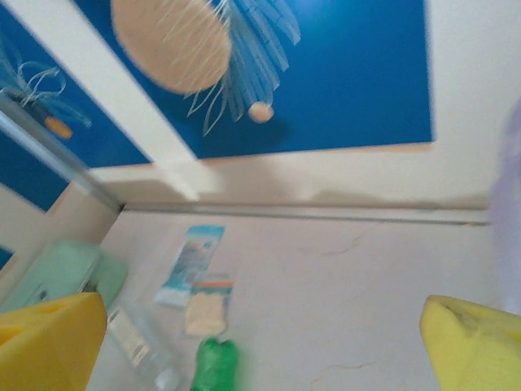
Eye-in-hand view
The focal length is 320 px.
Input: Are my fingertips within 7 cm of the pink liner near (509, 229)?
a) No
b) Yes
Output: a) No
